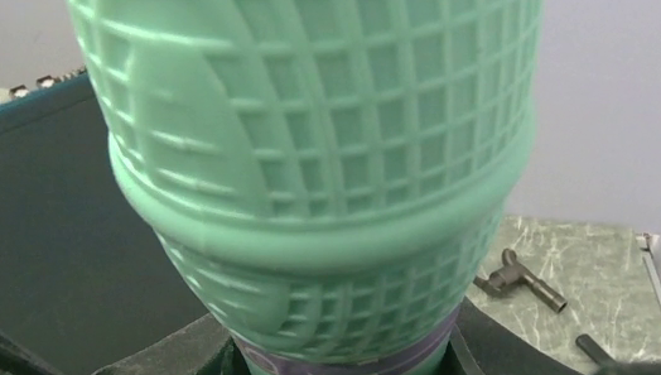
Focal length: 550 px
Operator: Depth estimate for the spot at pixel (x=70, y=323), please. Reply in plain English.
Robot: Its depth is about 20.3 in.
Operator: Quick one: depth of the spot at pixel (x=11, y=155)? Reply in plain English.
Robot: I'd say 18.7 in.
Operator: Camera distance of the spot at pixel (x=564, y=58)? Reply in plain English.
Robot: Approximately 24.6 in.
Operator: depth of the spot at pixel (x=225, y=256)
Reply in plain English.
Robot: 2.4 in.
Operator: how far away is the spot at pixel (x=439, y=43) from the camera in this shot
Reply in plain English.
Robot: Roughly 2.0 in from the viewpoint.
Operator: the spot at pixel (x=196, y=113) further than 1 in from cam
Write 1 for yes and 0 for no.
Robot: 1
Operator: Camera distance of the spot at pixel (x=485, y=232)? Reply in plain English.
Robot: The camera is 2.7 in from the spot at pixel (x=485, y=232).
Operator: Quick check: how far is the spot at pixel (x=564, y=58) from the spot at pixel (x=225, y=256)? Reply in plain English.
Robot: Best guess: 25.7 in.
